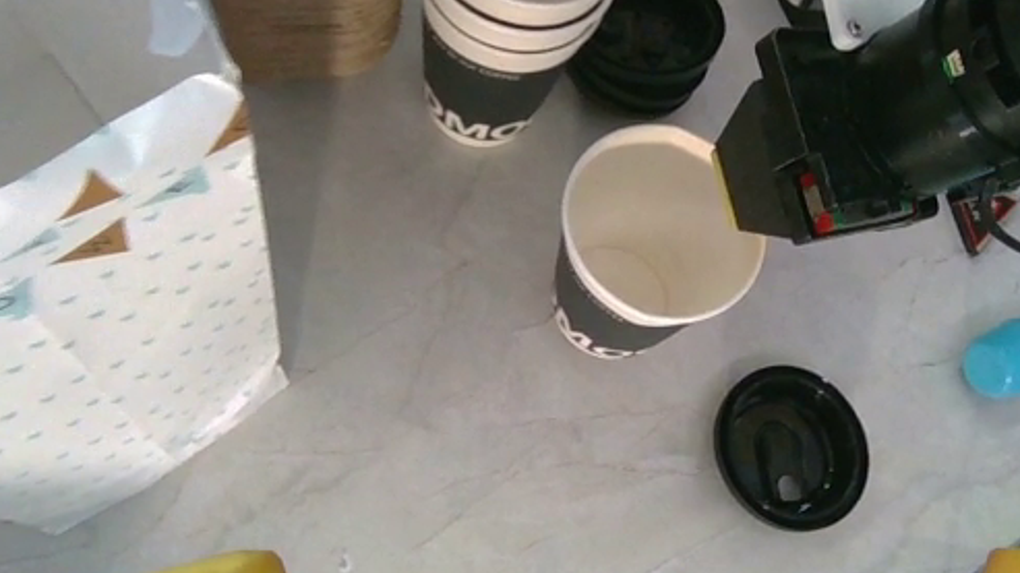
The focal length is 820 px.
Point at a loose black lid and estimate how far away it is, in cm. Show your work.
Location: (791, 447)
Opposite edges: (731, 389), (851, 509)
Apparent span = sqrt((851 - 731)^2 + (509 - 389)^2) = 170 px
Physical span ≈ 9.1 cm
Distance = focal length * physical span / apparent span = 820 * 9.1 / 170 = 43.9 cm
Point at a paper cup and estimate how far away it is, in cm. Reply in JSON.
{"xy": [663, 228], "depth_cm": 37.3}
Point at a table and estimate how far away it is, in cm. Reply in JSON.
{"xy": [495, 514], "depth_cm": 40.0}
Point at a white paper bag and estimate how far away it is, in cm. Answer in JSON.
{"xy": [104, 263], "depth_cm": 18.4}
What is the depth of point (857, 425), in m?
0.455
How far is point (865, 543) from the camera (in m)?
0.458
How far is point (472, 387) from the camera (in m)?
0.417
